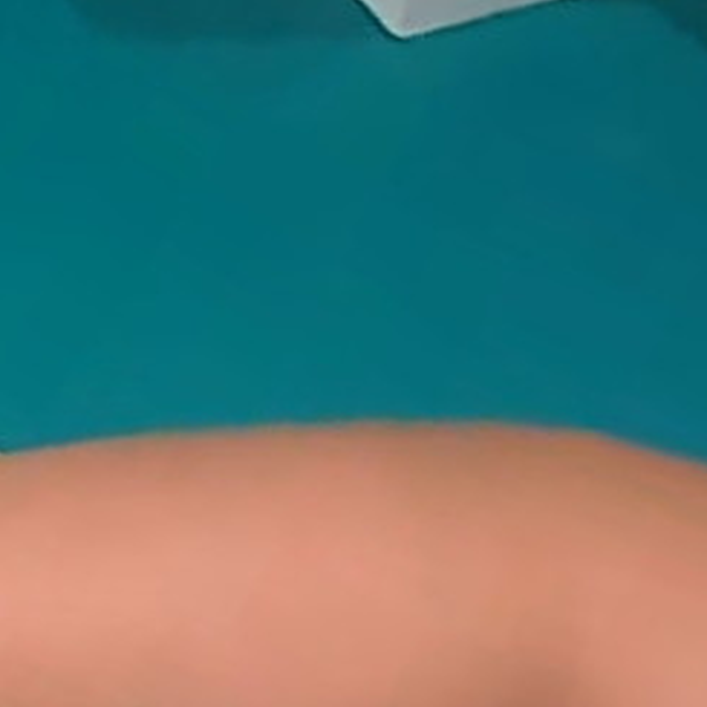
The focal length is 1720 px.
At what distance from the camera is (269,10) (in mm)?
849

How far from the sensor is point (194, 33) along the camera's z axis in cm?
84.2

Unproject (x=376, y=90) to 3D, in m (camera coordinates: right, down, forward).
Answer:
(0.012, -0.132, 0.861)

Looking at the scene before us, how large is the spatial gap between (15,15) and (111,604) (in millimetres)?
562

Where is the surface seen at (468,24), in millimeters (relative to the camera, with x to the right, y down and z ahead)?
(55, -158, 827)

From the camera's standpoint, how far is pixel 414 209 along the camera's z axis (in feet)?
3.02

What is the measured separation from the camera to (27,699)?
357 millimetres

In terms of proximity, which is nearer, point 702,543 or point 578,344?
point 702,543

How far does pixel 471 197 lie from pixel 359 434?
1.789 feet

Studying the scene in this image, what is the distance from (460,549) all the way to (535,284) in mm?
609

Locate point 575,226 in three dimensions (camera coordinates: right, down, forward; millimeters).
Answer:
(117, -67, 917)

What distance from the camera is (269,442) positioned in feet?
1.21

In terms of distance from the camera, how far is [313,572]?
347 millimetres

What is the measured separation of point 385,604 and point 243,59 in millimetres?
545

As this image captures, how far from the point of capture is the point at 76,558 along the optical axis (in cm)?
34.9

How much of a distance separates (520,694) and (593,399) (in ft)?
2.20

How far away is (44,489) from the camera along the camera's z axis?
14.12 inches

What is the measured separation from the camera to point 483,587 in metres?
0.34

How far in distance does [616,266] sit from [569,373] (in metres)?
0.09
